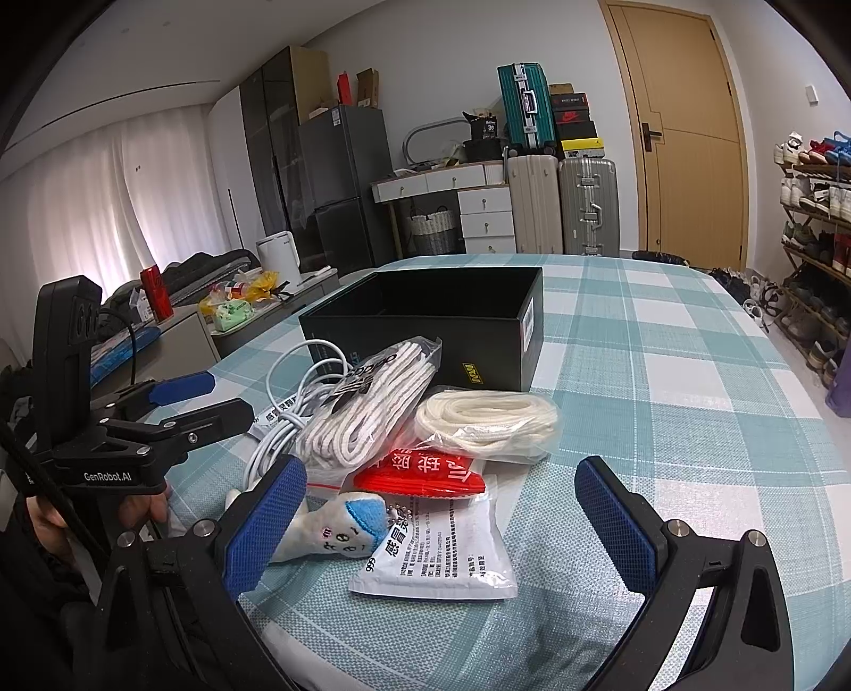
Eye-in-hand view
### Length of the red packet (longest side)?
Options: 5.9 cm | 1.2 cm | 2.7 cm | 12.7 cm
5.9 cm

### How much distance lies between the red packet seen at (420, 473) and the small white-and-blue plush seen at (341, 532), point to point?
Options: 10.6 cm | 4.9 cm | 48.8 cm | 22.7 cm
4.9 cm

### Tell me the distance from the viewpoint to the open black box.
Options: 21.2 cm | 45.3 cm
21.2 cm

